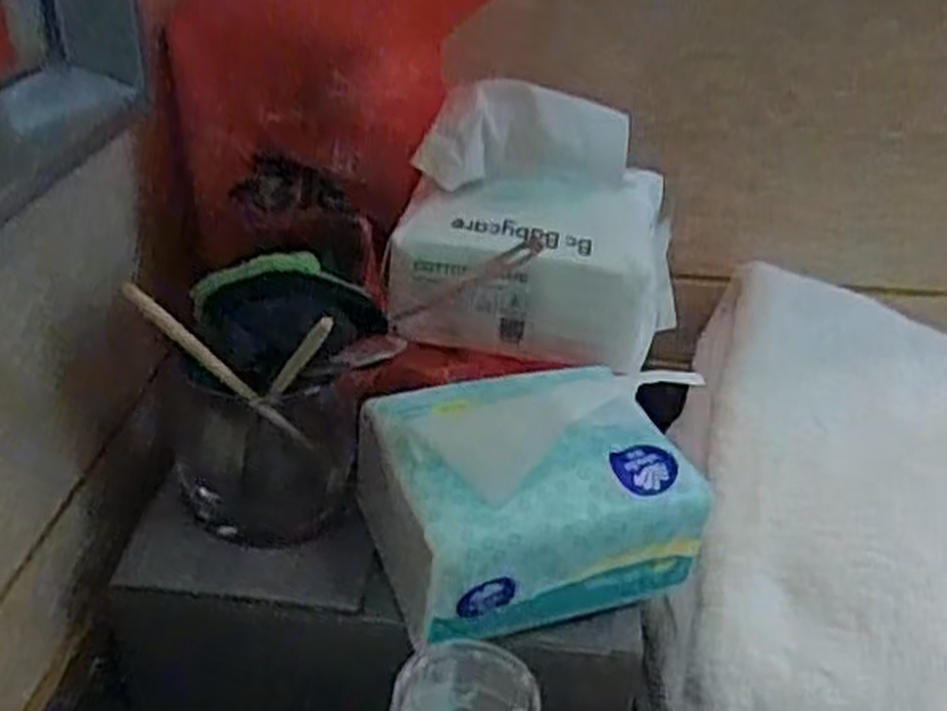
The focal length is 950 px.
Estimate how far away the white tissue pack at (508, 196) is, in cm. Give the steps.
Edges: (530, 83), (530, 360)
True size ≈ 13.7 cm
Apparent size = 360 - 83 = 277 px
Depth = focal length × true size / apparent size = 950 × 13.7 / 277 = 47.0 cm
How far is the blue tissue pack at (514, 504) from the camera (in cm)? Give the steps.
Edges: (357, 500), (712, 500)
True size ≈ 15.2 cm
Apparent size = 712 - 357 = 355 px
Depth = focal length × true size / apparent size = 950 × 15.2 / 355 = 40.7 cm
